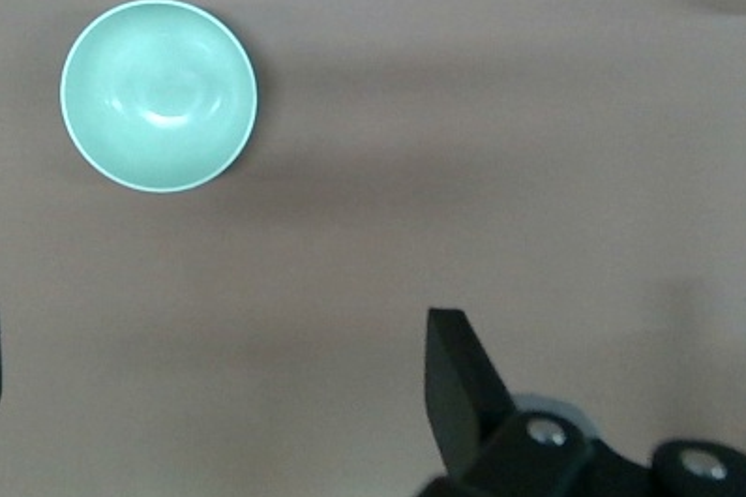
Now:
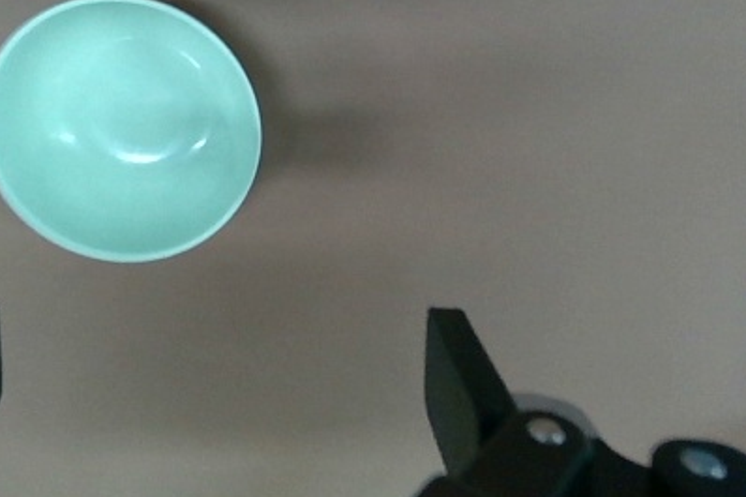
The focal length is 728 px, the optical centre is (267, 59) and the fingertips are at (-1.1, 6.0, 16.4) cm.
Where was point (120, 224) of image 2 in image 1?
[154, 166]
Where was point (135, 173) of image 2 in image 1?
[165, 130]
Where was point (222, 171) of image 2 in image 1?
[228, 127]
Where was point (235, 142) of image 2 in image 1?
[239, 107]
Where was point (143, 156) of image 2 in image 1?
[171, 118]
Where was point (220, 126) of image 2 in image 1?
[228, 96]
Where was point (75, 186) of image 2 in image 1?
[123, 140]
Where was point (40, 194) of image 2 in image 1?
[98, 144]
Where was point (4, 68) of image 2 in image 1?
[78, 52]
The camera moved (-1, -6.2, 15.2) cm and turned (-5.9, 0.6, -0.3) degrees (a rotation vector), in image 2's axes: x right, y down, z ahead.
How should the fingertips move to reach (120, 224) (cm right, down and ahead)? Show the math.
Same point in image 1: (154, 166)
Lens distortion: small
Corrected for the turn = (154, 166) rotated by (5.9, -0.6, 0.3) degrees = (147, 90)
Disparity in y = 90 - 224 = -134 px
Pixels from centre = 90 - 59 = 31 px
Depth = (focal length * move down - pixels from centre * move ahead) / disparity = (728 * (-6.2) - 31 * 15.2) / (-134) = (-4513.6 - 471.2) / (-134) = -4984.8 / (-134) = 37.2 cm
Right of the camera = (x - centre x) * depth / focal length = (120 - 267) * 37.2 / 728 = -7.5 cm
Down from the camera = (y - centre y) * depth / focal length = (224 - 59) * 37.2 / 728 = 8.4 cm
From the fingertips = (right, down, depth) - fingertips = (-7.5, 8.4, 37.2) - (-1.1, 6.0, 16.4) = (-6.4, 2.4, 20.8) cm
Between the fingers? no
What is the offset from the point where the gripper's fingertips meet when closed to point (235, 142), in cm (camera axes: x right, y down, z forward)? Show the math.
Same point in image 1: (239, 107)
Lens distortion: small
Corrected for the turn = (239, 107) rotated by (5.9, -0.6, 0.3) degrees = (231, 32)
Disparity in y = 32 - 142 = -110 px
Pixels from centre = 32 - 59 = -27 px
Depth = (focal length * move down - pixels from centre * move ahead) / disparity = (728 * (-6.2) - (-27) * 15.2) / (-110) = (-4513.6 - (-410.4)) / (-110) = -4103.2 / (-110) = 37.3 cm
Right of the camera = (x - centre x) * depth / focal length = (235 - 267) * 37.3 / 728 = -1.6 cm
Down from the camera = (y - centre y) * depth / focal length = (142 - 59) * 37.3 / 728 = 4.3 cm
From the fingertips = (right, down, depth) - fingertips = (-1.6, 4.3, 37.3) - (-1.1, 6.0, 16.4) = (-0.5, -1.7, 20.9) cm
Between the fingers? no
